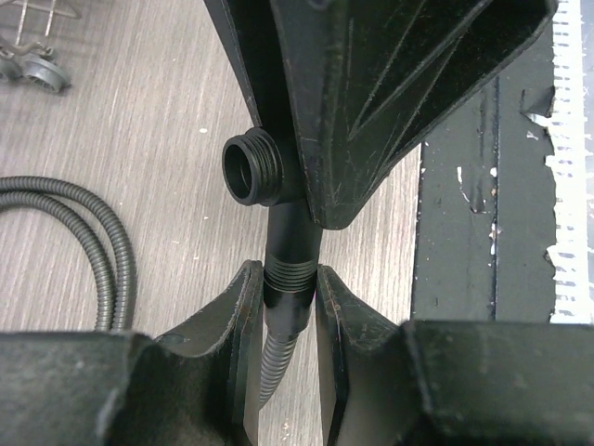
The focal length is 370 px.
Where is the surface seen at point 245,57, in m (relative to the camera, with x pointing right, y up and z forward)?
(-0.014, 0.044, 0.096)

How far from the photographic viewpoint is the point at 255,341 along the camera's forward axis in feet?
0.355

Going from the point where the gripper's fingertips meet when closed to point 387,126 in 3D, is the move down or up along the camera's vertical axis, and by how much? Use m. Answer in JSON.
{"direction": "up", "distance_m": 0.044}

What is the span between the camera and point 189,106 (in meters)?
0.329

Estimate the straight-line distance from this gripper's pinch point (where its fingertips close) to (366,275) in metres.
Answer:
0.148

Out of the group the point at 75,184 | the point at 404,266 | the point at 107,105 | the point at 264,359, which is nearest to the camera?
the point at 264,359

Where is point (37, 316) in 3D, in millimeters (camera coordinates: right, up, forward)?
(-214, -75, 297)

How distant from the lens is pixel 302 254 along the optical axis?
12.4 cm

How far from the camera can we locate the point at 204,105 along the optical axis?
0.328m

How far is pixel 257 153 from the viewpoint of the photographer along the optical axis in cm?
10.2

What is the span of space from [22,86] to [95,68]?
7.3cm

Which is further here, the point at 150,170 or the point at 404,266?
the point at 150,170

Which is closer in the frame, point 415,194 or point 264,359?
point 264,359

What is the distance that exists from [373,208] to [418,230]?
3.9 cm

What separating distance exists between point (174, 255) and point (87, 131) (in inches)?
5.79

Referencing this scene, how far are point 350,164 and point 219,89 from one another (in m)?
0.270

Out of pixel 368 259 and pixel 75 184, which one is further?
pixel 75 184

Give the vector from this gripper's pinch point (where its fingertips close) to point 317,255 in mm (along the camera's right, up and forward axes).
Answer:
(11, 7, -18)

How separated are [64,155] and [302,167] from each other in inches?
12.34

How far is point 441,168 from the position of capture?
11.76 inches

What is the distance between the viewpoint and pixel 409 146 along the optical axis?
10.7 centimetres

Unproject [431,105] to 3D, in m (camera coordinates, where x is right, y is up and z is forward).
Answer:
(0.037, 0.033, 0.100)

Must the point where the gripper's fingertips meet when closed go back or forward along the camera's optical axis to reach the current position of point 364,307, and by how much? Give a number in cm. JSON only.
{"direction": "back", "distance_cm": 5.4}

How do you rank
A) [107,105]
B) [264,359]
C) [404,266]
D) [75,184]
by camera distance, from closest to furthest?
[264,359]
[404,266]
[75,184]
[107,105]

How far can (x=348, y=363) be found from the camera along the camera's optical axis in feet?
0.190

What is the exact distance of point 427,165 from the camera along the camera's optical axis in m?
0.300

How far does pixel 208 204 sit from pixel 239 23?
229mm
